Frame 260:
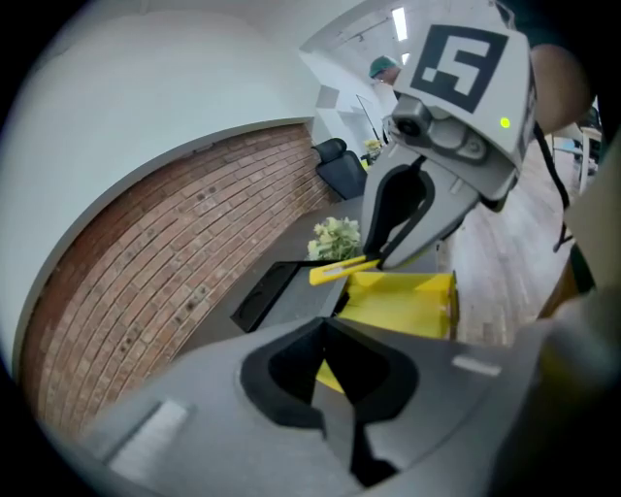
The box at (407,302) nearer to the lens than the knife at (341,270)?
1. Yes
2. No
2
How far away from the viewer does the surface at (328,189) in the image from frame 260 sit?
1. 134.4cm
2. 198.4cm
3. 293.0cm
1
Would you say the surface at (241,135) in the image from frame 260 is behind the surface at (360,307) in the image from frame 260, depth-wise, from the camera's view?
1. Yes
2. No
1
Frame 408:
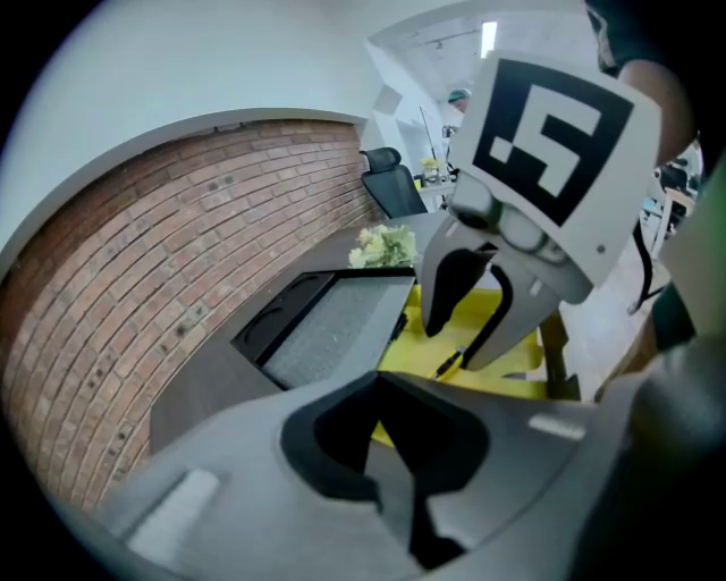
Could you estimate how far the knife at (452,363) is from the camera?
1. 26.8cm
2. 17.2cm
2
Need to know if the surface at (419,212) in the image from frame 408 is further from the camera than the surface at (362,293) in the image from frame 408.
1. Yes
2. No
1
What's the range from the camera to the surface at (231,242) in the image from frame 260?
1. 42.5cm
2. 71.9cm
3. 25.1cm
2
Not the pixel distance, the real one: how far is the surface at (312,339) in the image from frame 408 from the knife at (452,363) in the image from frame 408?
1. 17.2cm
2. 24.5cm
1
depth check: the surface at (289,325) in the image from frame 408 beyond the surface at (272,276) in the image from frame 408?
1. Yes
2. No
2
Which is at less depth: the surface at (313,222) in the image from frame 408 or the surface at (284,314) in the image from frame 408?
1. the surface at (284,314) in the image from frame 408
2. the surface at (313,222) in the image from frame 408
1
